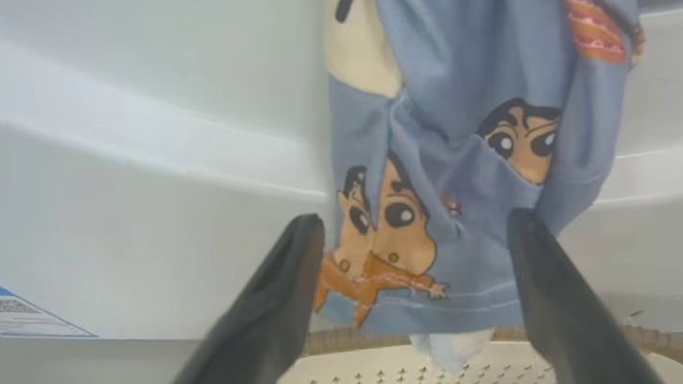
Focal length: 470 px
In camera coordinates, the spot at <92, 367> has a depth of 40.3 cm.
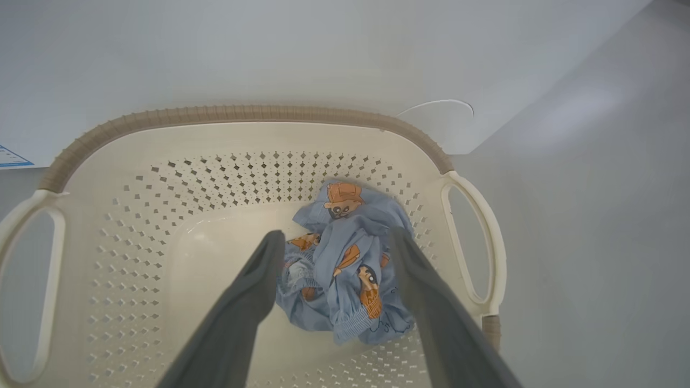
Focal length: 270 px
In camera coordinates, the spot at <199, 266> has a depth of 28.8 cm.
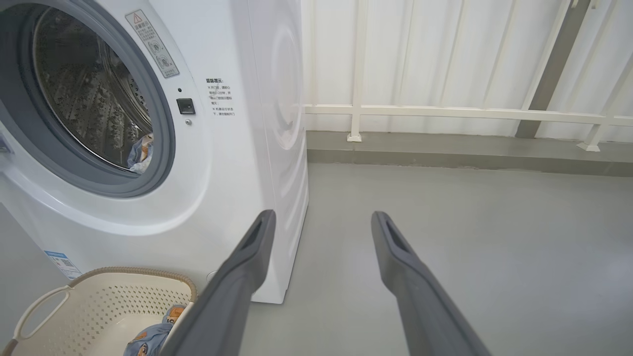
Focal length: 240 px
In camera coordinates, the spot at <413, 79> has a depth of 100.7 cm.
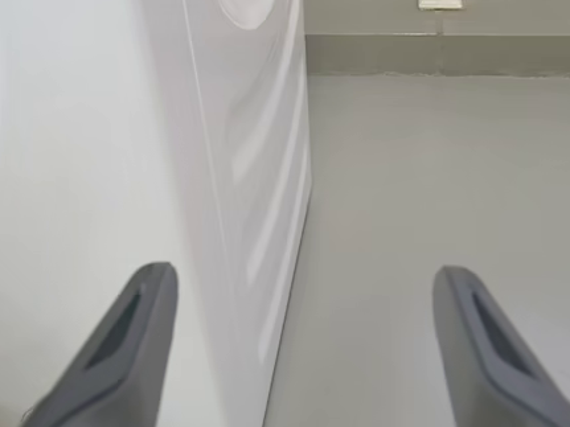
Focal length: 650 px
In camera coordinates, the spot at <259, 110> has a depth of 46.4 cm.
